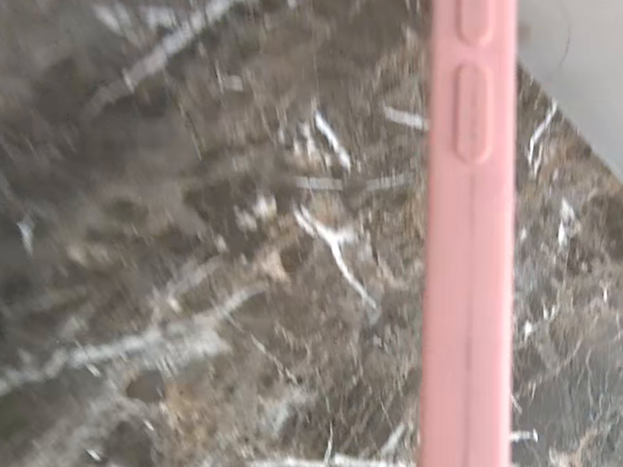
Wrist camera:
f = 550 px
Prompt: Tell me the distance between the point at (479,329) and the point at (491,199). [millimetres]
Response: Estimated: 15 millimetres.

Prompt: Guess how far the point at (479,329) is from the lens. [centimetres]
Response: Estimated at 6.2 centimetres.

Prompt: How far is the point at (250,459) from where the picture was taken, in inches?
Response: Approximately 10.5 inches.

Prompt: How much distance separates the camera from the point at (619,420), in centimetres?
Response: The camera is 34.1 centimetres from the point at (619,420).

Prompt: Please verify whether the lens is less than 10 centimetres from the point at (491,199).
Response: yes

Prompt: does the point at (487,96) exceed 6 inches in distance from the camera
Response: no

